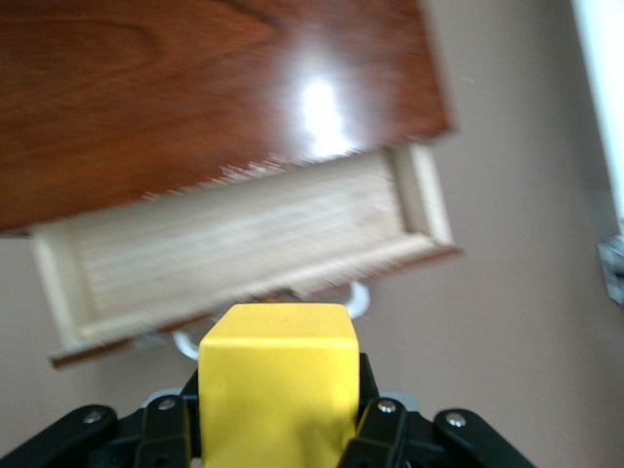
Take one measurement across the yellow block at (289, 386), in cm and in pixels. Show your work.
Actual size ~ 5.0 cm
Edges: (199, 386), (358, 386)
Size in pixels = 358 - 199 = 159 px
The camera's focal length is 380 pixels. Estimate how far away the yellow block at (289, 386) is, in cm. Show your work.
Distance from the camera = focal length * actual size / size in pixels = 380 * 5.0 / 159 = 11.9 cm
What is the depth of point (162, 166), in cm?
25.7
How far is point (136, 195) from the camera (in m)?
0.255
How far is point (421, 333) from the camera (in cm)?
50.5
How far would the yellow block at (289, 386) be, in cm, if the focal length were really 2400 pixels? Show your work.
Distance from the camera = focal length * actual size / size in pixels = 2400 * 5.0 / 159 = 75.5 cm
